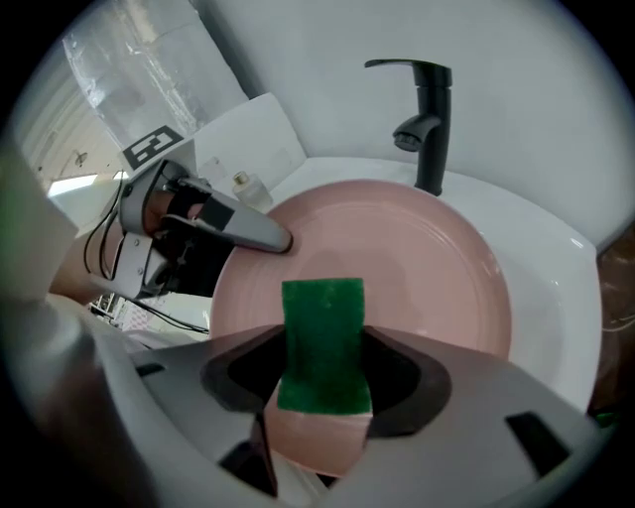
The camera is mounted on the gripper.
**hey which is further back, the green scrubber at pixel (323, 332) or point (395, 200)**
Point (395, 200)

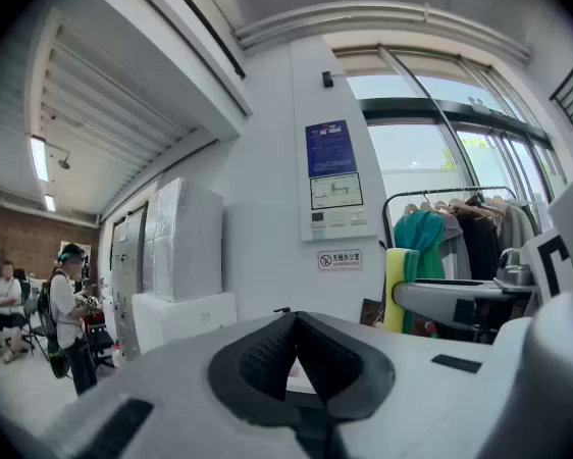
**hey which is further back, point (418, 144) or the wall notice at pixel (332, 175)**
Point (418, 144)

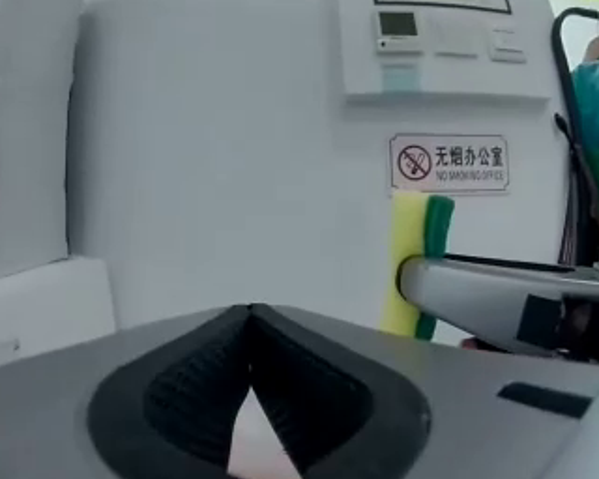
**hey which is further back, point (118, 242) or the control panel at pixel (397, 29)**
Point (118, 242)

